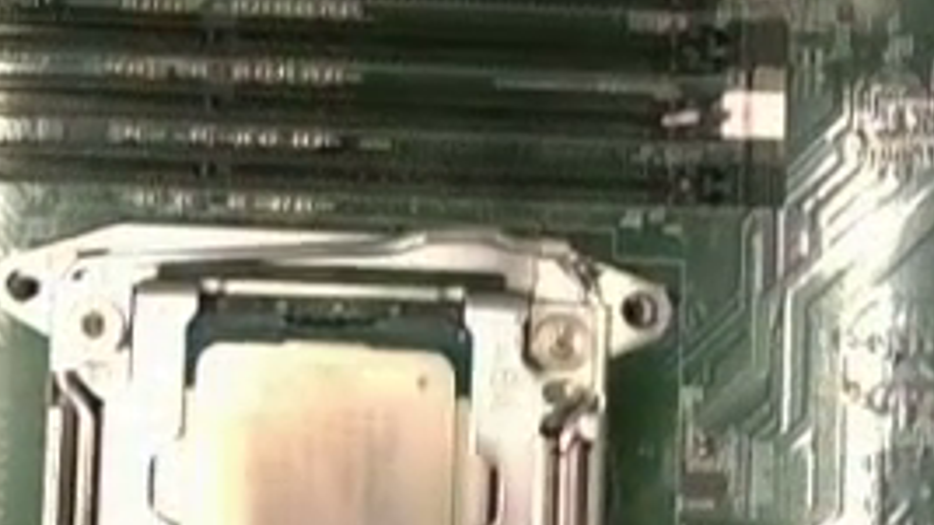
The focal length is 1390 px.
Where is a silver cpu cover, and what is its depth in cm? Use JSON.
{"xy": [323, 435], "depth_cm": 20.3}
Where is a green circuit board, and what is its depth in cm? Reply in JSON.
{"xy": [911, 425], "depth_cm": 21.2}
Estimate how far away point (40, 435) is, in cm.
21.0
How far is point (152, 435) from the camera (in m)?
0.20
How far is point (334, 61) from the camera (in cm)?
21.3
